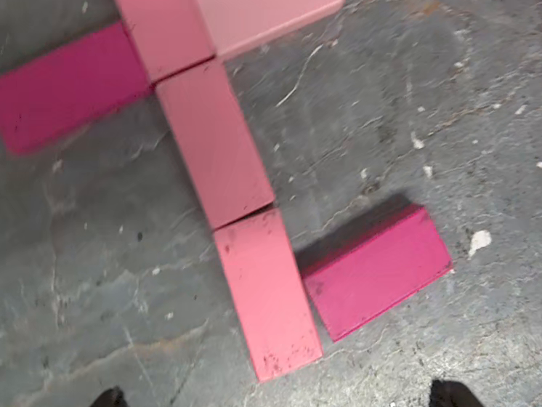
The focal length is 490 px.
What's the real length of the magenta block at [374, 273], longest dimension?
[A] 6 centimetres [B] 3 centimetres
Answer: A
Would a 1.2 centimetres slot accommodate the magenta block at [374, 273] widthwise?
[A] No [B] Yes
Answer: A
